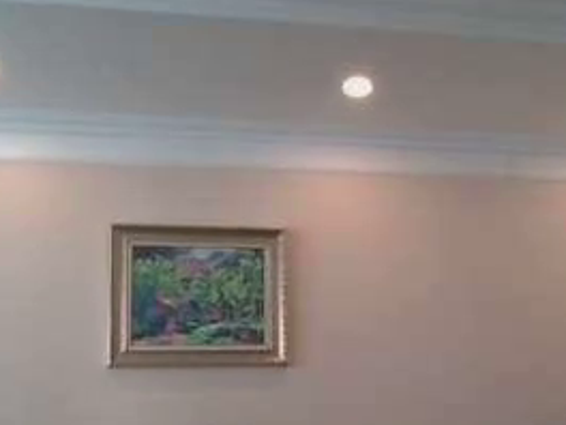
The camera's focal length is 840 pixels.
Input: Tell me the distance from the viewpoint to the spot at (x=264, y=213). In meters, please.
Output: 4.069
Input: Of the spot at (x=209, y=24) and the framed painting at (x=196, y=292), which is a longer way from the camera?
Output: framed painting at (x=196, y=292)
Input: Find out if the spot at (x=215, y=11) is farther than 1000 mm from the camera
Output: Yes.
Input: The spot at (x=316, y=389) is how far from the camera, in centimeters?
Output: 383.5
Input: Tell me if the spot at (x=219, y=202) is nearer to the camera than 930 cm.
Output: Yes.
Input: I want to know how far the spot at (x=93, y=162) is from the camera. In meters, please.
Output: 4.041
